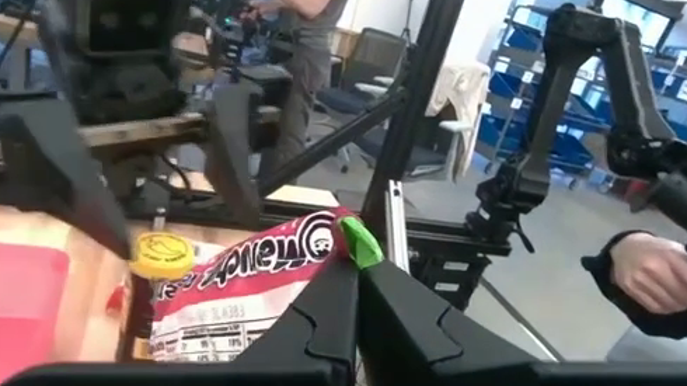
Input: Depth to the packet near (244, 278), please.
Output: 12 cm
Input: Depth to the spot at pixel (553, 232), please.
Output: 377 cm
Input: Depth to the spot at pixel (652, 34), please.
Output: 467 cm
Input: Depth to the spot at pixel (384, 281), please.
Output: 9 cm
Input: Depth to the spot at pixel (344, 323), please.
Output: 7 cm
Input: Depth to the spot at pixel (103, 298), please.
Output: 42 cm
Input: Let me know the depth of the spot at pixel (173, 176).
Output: 66 cm
